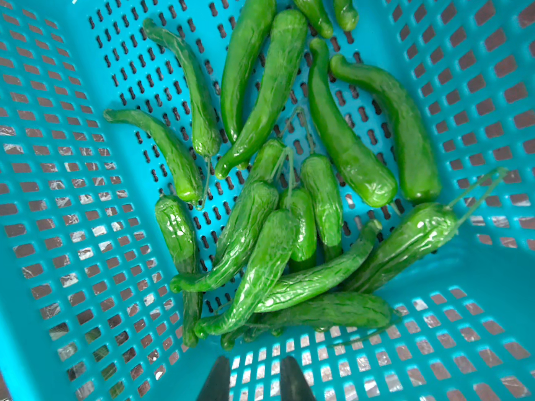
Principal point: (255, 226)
**Question:** camera frame is x right, y down, z forward. where is the small green pepper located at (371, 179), in m?
**Answer:** (0.069, -0.024, 0.153)

